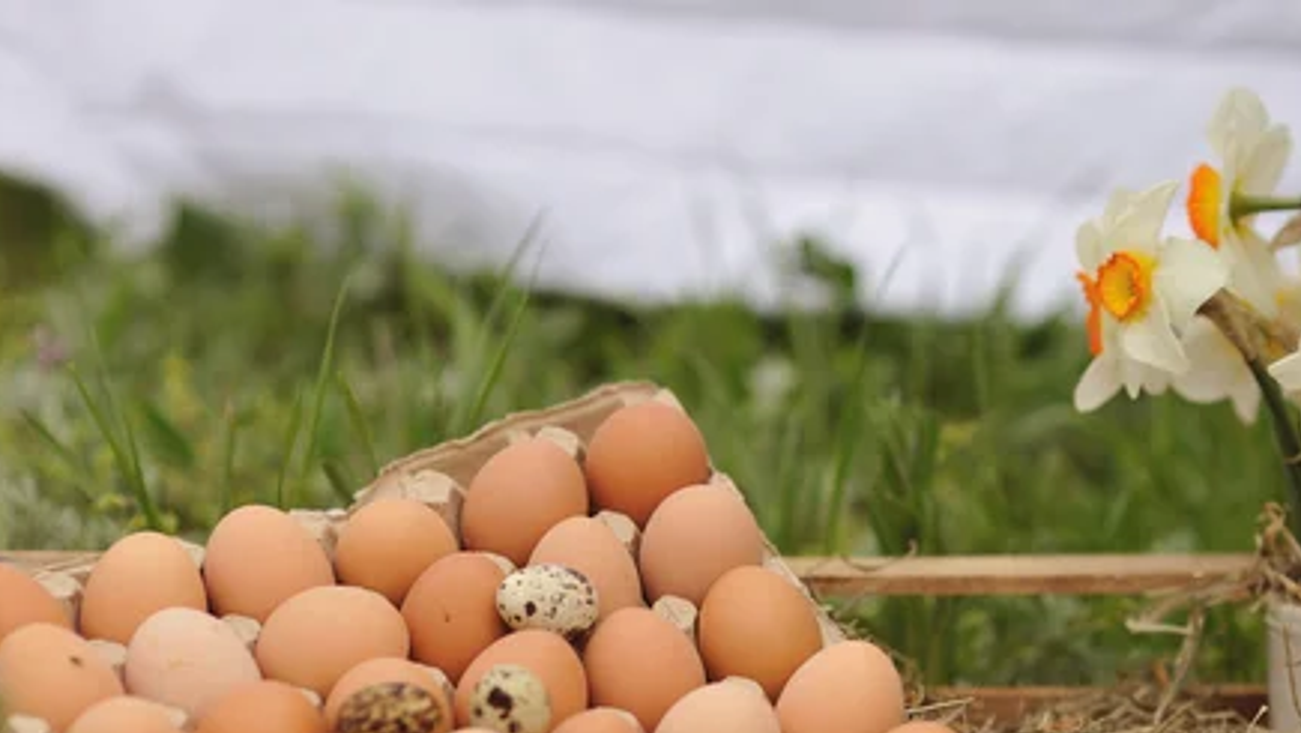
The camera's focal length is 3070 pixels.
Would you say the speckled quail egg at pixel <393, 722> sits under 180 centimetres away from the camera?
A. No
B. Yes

B

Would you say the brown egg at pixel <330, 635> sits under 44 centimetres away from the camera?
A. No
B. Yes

A

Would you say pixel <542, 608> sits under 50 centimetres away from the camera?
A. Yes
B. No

B

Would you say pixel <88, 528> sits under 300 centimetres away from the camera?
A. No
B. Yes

B

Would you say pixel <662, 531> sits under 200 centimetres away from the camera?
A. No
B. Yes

B

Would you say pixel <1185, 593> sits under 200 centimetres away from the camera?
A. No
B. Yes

B

